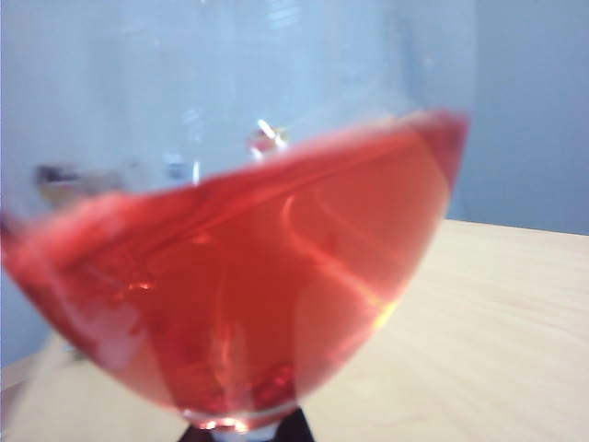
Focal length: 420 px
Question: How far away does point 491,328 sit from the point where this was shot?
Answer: ~46.0cm

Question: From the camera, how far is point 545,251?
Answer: ~59.0cm

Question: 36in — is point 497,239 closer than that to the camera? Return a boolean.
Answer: true

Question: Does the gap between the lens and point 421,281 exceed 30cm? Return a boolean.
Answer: true

